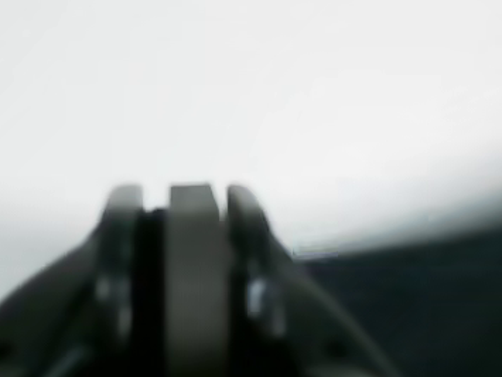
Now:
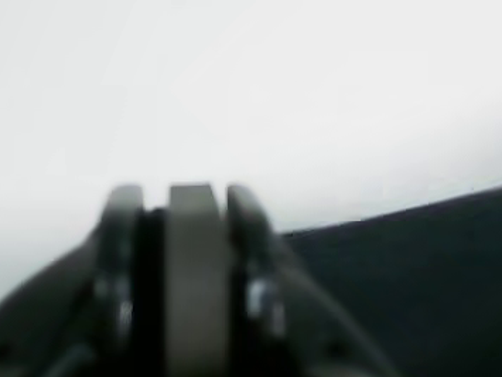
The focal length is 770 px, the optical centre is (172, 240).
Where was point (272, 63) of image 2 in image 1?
[291, 199]
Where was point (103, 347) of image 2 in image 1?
on the gripper
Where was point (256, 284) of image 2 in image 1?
on the gripper
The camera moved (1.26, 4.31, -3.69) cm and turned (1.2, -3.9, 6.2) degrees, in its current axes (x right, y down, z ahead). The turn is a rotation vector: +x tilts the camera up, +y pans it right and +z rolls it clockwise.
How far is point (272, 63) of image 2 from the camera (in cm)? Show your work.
In image 1: (291, 199)
Lens distortion: small
Without the rotation = (291, 199) rotated by (-1.2, 3.9, -6.2) degrees = (341, 199)
Disparity in y = 199 − 63 = 136 px
Pixels from centre = 199 − 240 = -41 px
Depth = (focal length × move down − pixels from centre × move ahead) ÷ disparity = (770 × 4.31 − (-41) × (-3.69)) ÷ 136 = (3318.7 − 151.29) ÷ 136 = 3167.41 ÷ 136 = 23.3 cm
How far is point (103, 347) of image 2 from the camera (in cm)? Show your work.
In image 1: it moves with the camera, so can't triangulate
Depth by eye ≈ 9.2 cm
